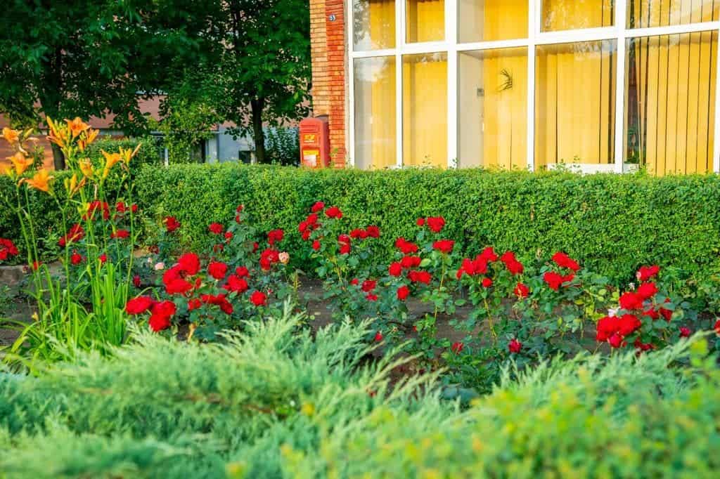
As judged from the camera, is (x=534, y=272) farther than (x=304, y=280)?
No

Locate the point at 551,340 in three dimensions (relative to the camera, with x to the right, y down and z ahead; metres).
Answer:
(0.98, 0.52, 4.32)

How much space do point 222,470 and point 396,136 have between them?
28.6ft

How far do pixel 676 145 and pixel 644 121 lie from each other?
417 mm

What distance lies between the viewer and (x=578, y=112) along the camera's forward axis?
9539mm

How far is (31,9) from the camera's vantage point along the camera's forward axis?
15305 millimetres

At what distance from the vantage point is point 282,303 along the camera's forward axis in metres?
4.95

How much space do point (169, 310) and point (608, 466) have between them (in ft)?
7.41

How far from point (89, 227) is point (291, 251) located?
3640 millimetres

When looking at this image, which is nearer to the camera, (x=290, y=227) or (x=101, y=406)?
(x=101, y=406)

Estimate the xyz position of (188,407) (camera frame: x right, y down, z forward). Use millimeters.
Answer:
(-502, 492, 2455)

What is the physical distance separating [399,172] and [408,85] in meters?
3.23

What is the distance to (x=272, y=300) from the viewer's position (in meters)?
5.78

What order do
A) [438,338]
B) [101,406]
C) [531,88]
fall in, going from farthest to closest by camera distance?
[531,88] > [438,338] > [101,406]

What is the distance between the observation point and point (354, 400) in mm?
2559

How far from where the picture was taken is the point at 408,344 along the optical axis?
14.8 ft

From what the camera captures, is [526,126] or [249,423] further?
[526,126]

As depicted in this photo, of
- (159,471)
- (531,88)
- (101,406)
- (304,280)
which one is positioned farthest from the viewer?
(531,88)

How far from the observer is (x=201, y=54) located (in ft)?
55.3

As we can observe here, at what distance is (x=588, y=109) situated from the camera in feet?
31.0

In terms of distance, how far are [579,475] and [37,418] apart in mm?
1869

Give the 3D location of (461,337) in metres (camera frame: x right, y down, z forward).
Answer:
(0.65, 0.63, 5.41)

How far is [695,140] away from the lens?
8.83 metres
